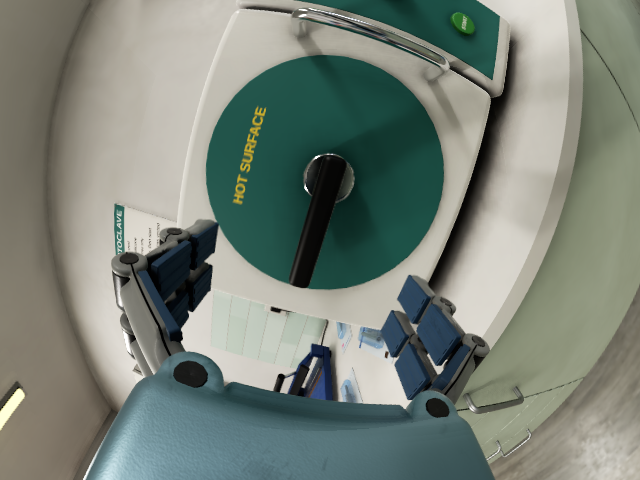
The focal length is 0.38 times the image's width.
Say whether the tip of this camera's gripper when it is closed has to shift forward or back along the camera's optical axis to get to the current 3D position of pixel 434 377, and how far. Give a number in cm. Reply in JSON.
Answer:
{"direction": "back", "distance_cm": 4.8}

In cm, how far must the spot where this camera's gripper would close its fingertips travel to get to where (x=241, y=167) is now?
14.3

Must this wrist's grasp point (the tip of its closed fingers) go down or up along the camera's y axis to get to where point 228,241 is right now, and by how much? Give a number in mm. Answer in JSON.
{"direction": "up", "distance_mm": 26}

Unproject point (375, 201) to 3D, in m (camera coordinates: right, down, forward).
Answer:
(0.056, -0.039, 0.237)

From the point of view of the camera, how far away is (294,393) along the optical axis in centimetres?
67.3

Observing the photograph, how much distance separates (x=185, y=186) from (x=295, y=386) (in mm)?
678

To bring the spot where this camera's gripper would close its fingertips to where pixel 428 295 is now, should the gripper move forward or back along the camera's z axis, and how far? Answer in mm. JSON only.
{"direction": "back", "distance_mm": 23}

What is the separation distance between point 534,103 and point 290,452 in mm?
334

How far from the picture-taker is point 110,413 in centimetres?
128.9

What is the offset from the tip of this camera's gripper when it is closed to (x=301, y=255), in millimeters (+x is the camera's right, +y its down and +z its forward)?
(-8, -14, 58)

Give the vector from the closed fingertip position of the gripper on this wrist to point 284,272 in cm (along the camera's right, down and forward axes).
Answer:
(-3.1, 0.8, 11.5)

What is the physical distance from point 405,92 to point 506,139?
0.14 m

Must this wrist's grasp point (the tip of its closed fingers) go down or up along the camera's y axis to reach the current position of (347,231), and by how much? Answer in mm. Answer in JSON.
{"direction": "up", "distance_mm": 36}

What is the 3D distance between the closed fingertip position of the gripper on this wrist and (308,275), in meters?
0.07

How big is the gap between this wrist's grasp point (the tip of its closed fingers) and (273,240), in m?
0.11

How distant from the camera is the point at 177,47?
55.1 cm

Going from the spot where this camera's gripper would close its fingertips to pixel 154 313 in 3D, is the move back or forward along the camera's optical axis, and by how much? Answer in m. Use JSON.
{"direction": "back", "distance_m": 0.092}

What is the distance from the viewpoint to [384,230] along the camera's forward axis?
24.8 cm

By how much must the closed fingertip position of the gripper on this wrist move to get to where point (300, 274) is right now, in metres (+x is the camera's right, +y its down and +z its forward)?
(-0.009, 0.003, 0.064)

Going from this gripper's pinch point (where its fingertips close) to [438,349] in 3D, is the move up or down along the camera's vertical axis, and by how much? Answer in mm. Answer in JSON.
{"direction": "down", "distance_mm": 24}
